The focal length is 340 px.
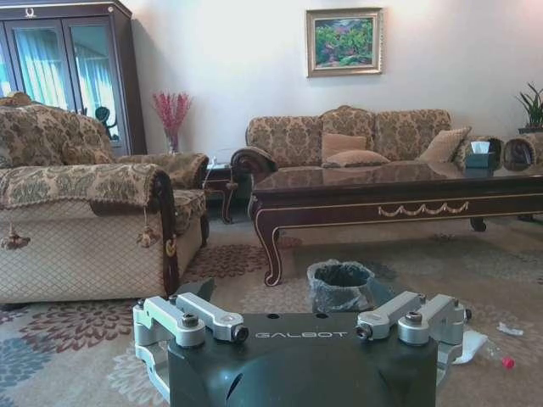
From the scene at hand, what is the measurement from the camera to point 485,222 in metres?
2.646

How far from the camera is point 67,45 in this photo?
308.2 centimetres

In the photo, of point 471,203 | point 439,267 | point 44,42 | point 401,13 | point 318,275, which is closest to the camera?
point 318,275

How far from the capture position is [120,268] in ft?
4.973

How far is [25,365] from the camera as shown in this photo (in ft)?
3.902

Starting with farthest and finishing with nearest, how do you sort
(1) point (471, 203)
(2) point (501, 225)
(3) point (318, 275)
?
(2) point (501, 225) → (1) point (471, 203) → (3) point (318, 275)

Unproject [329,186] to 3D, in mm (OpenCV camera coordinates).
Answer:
(271, -106, 1610)

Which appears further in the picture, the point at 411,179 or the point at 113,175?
the point at 411,179

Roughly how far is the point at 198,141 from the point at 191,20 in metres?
1.229

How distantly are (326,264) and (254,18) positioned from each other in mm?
3082

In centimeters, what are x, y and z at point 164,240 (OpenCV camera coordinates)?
(-50.4, 14.9, 154.3)

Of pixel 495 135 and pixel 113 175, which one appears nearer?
pixel 113 175

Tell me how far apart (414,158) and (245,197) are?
178.3 centimetres

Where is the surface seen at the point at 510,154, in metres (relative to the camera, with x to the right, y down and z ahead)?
(1.946, -0.440, 2.721)

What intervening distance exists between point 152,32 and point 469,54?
3.343 m

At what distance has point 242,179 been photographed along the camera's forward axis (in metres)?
3.437

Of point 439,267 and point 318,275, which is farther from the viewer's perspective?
point 439,267

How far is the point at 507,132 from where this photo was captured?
3.639m

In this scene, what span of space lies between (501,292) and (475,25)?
3172mm

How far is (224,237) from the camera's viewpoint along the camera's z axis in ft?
8.594

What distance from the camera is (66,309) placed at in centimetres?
157.6

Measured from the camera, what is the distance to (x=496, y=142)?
8.968 feet

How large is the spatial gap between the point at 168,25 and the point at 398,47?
2414mm
